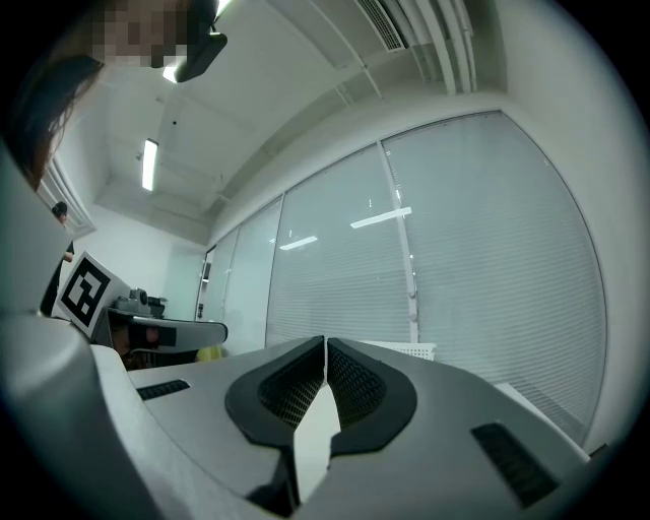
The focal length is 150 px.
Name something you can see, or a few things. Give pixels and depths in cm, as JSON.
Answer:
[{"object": "basket", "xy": [411, 350], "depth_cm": 53.4}]

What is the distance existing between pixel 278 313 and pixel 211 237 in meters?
3.697

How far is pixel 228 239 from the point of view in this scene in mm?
2496

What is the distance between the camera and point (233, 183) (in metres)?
2.834

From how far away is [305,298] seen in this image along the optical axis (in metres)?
1.034

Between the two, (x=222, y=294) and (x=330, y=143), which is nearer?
(x=330, y=143)

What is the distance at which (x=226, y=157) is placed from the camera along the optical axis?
7.255ft

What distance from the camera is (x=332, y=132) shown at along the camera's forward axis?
4.988ft

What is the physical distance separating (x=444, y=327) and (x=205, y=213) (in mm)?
5324

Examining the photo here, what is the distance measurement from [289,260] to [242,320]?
0.878 metres

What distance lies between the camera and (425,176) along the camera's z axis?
763 millimetres

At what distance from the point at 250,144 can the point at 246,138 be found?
0.408 ft

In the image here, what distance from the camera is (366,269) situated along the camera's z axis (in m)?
0.839

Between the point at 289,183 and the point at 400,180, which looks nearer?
the point at 400,180

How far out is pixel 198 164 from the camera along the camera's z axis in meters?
2.205

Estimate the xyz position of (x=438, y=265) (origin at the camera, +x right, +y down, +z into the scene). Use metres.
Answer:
(0.515, 0.024, 0.618)

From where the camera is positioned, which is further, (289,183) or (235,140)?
(235,140)

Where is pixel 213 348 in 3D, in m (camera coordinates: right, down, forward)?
(-1.161, 0.915, 1.249)
